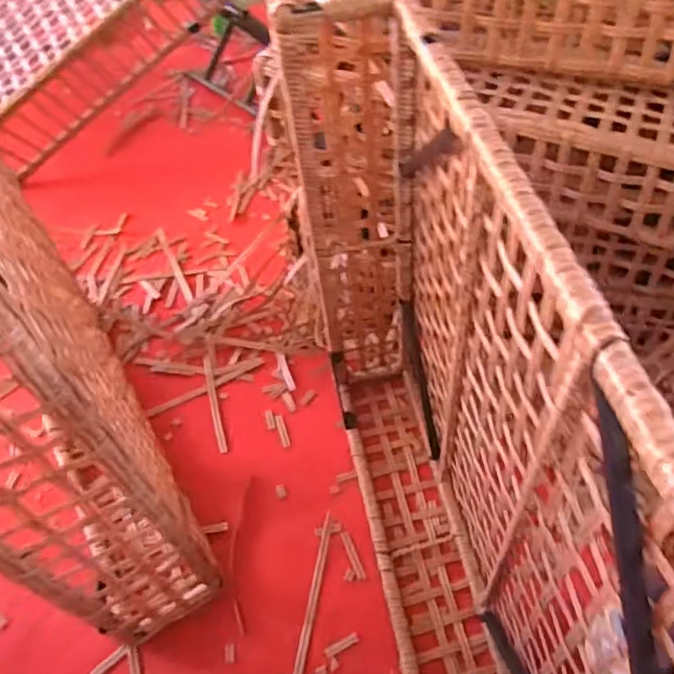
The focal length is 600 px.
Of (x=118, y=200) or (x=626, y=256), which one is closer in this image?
(x=626, y=256)

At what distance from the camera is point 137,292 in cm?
120.9

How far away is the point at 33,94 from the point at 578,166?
1.117m

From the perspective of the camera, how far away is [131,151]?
4.950 ft

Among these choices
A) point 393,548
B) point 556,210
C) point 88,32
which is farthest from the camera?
point 88,32

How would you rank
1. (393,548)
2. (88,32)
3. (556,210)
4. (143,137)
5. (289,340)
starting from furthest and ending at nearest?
1. (143,137)
2. (88,32)
3. (289,340)
4. (393,548)
5. (556,210)

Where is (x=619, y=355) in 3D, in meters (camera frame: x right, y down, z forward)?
(0.145, 0.010, 0.287)

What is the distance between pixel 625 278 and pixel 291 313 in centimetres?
58.9

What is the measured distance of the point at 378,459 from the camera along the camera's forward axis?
94.0 cm

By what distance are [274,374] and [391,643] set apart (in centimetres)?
47.3

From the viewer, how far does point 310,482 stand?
3.073 feet

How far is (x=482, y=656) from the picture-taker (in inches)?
30.05

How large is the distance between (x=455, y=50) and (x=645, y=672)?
690 millimetres

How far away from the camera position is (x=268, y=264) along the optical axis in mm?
1201

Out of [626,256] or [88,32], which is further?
[88,32]

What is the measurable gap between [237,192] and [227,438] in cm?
61.6

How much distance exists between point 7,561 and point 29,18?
4.296ft

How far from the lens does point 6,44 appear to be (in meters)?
1.418

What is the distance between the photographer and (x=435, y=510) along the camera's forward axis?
897 millimetres

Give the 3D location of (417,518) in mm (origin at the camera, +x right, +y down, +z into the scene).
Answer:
(124, 273, 888)

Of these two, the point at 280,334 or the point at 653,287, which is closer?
the point at 653,287

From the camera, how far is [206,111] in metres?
1.570

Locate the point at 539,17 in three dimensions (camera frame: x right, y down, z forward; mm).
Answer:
(241, -380, 677)
